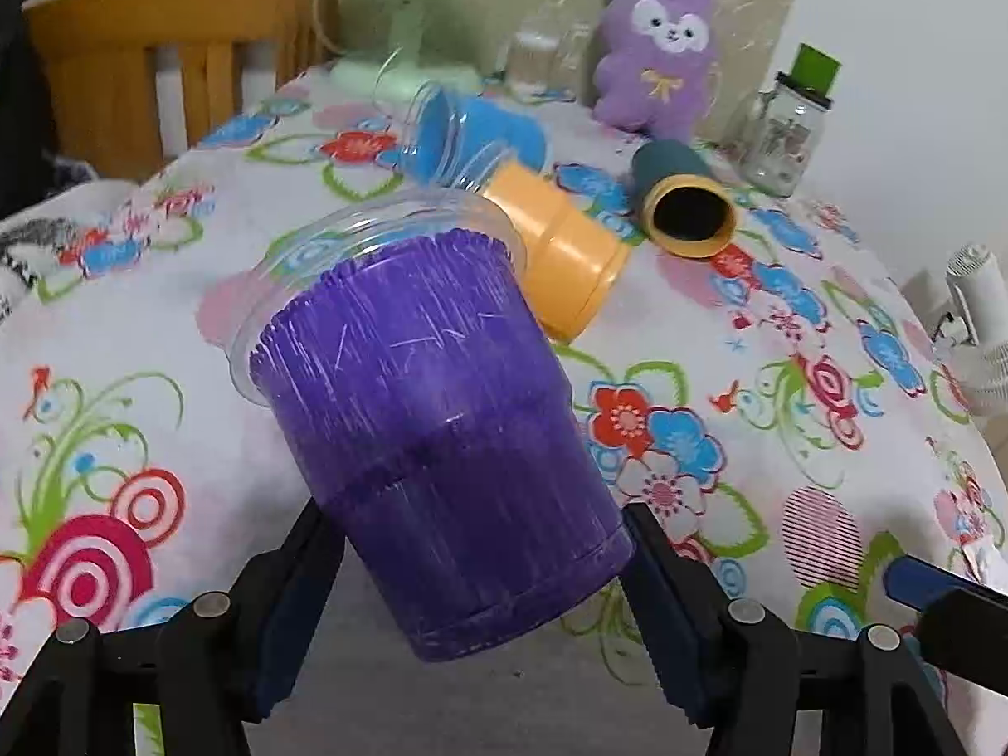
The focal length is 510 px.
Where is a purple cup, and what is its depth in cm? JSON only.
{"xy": [435, 448], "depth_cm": 8.0}
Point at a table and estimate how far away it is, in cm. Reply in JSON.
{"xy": [759, 540], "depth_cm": 18.5}
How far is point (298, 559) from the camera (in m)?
0.087
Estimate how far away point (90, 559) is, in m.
0.131
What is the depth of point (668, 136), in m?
0.506
